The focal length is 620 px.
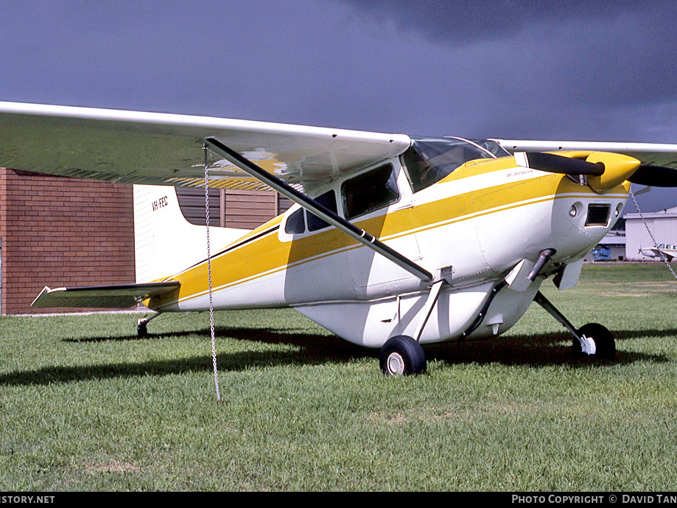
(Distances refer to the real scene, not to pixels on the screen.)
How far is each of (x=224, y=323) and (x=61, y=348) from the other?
4.76m

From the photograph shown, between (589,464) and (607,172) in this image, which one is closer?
(589,464)

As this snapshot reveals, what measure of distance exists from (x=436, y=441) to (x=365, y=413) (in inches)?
36.3

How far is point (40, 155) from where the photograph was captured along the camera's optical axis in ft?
21.5

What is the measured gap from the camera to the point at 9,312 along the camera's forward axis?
1489 centimetres

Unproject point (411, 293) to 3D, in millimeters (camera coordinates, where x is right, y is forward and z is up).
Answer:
(808, 6876, -433)

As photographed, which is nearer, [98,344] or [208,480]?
[208,480]

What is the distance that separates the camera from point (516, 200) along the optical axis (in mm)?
5712

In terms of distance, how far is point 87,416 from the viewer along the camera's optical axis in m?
4.59

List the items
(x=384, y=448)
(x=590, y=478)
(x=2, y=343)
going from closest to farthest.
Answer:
(x=590, y=478)
(x=384, y=448)
(x=2, y=343)

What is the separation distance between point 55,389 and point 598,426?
4.52 metres

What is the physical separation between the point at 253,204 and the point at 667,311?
10.9 meters

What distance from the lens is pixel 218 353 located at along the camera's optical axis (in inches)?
324

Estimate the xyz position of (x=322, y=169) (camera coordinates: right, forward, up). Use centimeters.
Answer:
(-20, 749, 102)

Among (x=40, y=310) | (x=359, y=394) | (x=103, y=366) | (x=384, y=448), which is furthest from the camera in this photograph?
(x=40, y=310)

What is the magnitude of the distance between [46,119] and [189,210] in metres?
11.6

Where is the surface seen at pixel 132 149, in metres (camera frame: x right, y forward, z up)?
(-2.15, 6.48, 1.10)

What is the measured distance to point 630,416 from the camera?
439 centimetres

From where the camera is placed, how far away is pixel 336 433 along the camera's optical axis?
4.02m

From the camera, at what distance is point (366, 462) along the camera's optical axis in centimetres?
341

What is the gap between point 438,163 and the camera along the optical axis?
21.4 ft

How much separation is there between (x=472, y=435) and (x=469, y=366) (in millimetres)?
2674

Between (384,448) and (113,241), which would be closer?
(384,448)
